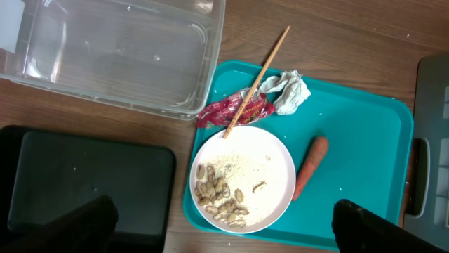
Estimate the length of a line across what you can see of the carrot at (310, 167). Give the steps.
Actual span ≈ 12.6 cm
Endpoints: (295, 200), (324, 137)
Span in pixels = √((324 − 295)² + (200 − 137)²) = 69 px
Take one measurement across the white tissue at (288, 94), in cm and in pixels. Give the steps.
Actual span ≈ 6.7 cm
Endpoints: (275, 77), (298, 106)
Span in pixels = √((298 − 275)² + (106 − 77)²) = 37 px
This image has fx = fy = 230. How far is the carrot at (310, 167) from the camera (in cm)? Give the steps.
Distance = focal length × actual span ÷ span in pixels = 230 × 12.6 ÷ 69 = 42.0 cm
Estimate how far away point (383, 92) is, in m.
0.45
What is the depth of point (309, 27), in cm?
43.7
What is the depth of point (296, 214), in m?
0.43
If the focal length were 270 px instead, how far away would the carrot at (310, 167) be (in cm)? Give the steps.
Distance = focal length × actual span ÷ span in pixels = 270 × 12.6 ÷ 69 = 49.3 cm
